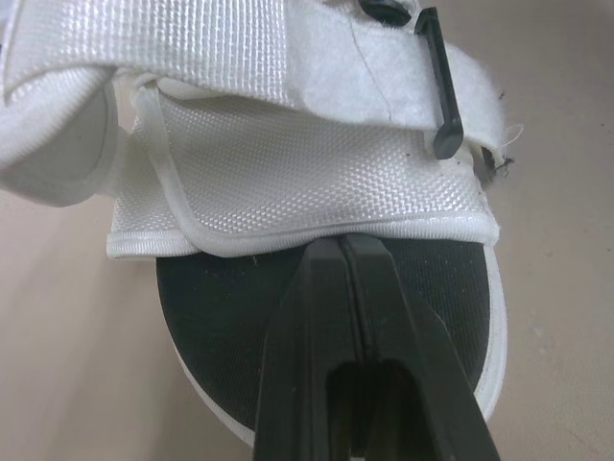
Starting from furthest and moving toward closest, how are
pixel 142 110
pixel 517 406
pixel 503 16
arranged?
pixel 503 16, pixel 142 110, pixel 517 406

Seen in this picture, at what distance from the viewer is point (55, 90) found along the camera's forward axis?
0.209 feet

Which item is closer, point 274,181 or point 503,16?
point 274,181

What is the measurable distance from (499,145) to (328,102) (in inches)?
2.57

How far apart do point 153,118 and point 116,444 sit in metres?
0.090

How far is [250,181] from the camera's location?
0.102m

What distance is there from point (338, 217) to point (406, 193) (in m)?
0.018

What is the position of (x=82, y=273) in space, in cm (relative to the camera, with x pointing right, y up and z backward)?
(-8.2, -1.7, -13.6)

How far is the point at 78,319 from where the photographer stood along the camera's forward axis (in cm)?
12.4

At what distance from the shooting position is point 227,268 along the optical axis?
10.3 centimetres

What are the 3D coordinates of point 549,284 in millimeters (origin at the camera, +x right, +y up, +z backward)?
(59, -14, -92)

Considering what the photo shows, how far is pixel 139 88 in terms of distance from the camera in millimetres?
114

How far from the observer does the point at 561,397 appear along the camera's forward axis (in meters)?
0.079

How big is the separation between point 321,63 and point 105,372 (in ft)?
0.340

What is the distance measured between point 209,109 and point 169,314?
0.059 metres

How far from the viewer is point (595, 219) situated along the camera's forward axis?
0.100m

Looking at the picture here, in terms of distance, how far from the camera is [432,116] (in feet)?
0.280

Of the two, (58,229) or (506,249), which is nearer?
(506,249)

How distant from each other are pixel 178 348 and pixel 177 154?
0.054m

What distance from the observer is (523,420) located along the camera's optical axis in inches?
3.08

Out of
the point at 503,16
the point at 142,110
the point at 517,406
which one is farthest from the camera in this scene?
the point at 503,16

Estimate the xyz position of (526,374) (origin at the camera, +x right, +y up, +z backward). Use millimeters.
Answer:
(49, -33, -83)
